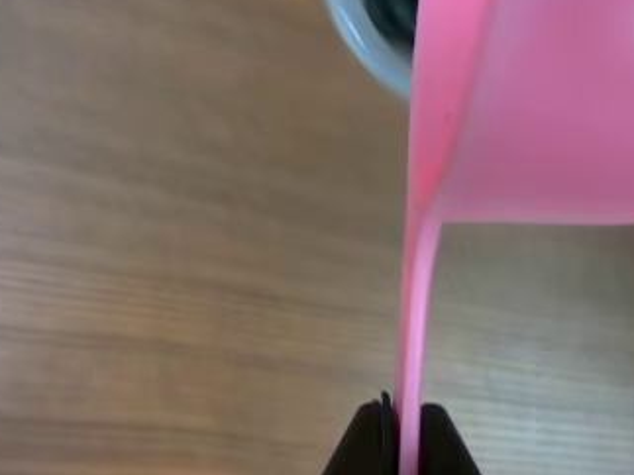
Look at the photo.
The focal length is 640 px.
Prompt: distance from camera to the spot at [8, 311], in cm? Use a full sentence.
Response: From the viewpoint of this photo, the spot at [8, 311] is 29.2 cm away.

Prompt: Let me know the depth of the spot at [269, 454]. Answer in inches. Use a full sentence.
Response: The depth of the spot at [269, 454] is 12.8 in.

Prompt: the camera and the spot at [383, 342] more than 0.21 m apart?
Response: Yes

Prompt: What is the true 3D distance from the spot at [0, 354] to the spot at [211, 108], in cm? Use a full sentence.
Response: From the spot at [0, 354] to the spot at [211, 108] it is 14.2 cm.

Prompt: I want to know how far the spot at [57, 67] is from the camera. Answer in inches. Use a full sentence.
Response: From where the picture was taken, the spot at [57, 67] is about 10.2 in away.

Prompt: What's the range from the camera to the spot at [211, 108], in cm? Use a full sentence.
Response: From the lens, the spot at [211, 108] is about 26.7 cm away.

